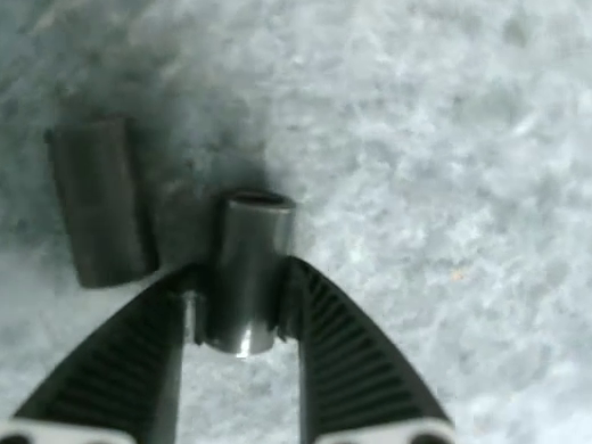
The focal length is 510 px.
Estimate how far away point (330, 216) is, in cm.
12.4
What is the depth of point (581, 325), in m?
0.132
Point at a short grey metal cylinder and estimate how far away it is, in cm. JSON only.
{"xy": [246, 277], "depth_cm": 10.8}
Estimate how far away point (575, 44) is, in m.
0.124
